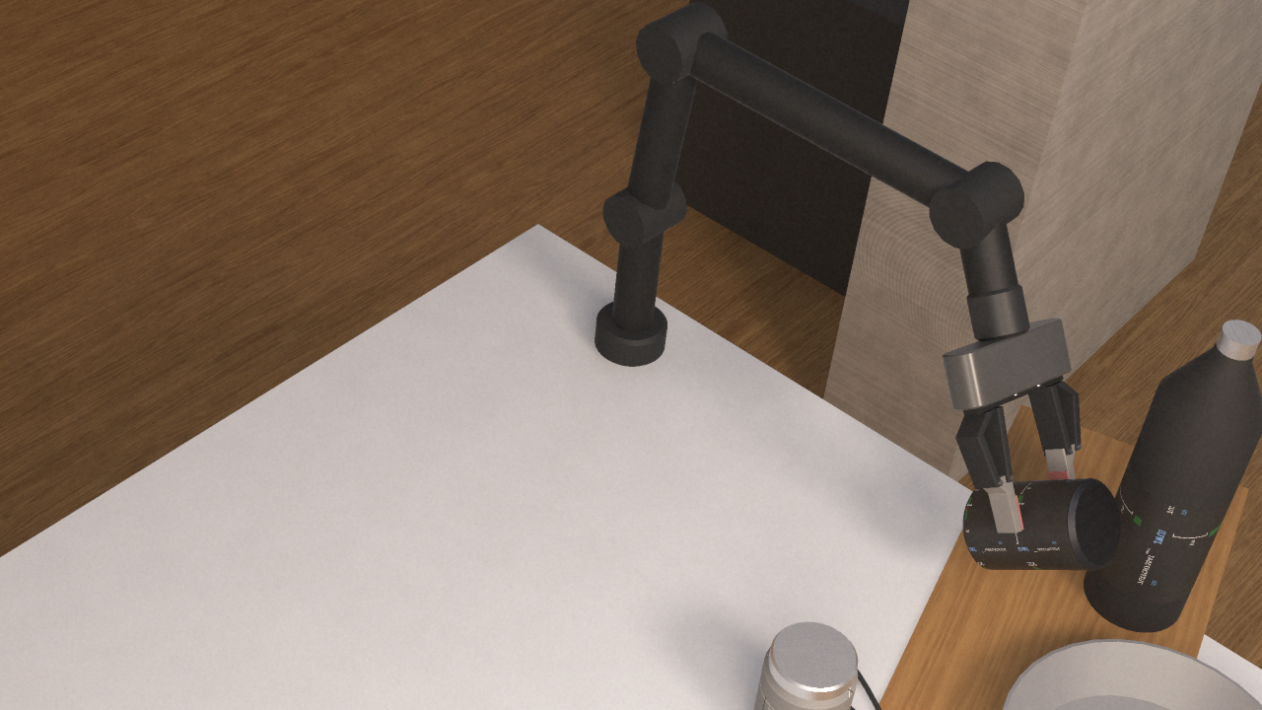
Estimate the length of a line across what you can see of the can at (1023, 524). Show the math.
True size ≈ 12.6 cm
Endpoints: (963, 524), (1120, 524)
Apparent size = 1120 - 963 = 157 px
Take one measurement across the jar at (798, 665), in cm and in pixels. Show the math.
True size ≈ 7.2 cm
Endpoints: (763, 665), (857, 665)
Apparent size = 857 - 763 = 94 px
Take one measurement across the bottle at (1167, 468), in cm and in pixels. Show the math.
True size ≈ 8.5 cm
Endpoints: (1132, 454), (1233, 494)
Apparent size = sqrt((1233 - 1132)^2 + (494 - 454)^2) = 109 px
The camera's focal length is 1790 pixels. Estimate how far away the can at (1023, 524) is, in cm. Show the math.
Distance from the camera = focal length * true size / apparent size = 1790 * 12.6 / 157 = 143.7 cm
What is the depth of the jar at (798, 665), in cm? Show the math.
Distance from the camera = focal length * true size / apparent size = 1790 * 7.2 / 94 = 137.1 cm
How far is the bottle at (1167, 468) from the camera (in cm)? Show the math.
Distance from the camera = focal length * true size / apparent size = 1790 * 8.5 / 109 = 139.6 cm
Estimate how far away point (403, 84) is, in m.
3.685
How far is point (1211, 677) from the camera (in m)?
1.477
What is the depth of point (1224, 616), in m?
2.789
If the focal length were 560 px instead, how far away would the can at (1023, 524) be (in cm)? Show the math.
Distance from the camera = focal length * true size / apparent size = 560 * 12.6 / 157 = 44.9 cm
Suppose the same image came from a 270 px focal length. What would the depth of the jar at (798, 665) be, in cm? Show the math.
Distance from the camera = focal length * true size / apparent size = 270 * 7.2 / 94 = 20.7 cm
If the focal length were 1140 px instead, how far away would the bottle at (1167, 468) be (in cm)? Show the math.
Distance from the camera = focal length * true size / apparent size = 1140 * 8.5 / 109 = 88.9 cm
